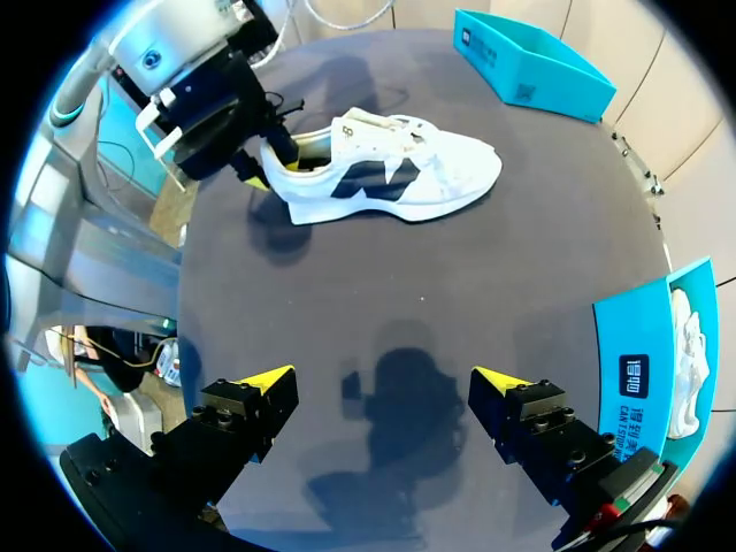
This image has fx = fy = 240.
Could you estimate how far the spot at 450,436 is from the camera, in mm? roughly 232 mm
For the log: distance between the spot at 564,183 and the dark grey table @ 483,289, in mm? roughly 251 mm
What depth would a depth sensor at the camera report for the spot at 327,420, in mm? roughly 249 mm
How far is the dark grey table @ 483,289 from me, looking through this camera, in mm? roughly 269 mm
Based on this photo, what's the distance between the spot at 506,301 and the spot at 327,420, in mm? roughly 256 mm
what depth is the spot at 497,254 at
Report lengths in mm. roughly 277 mm
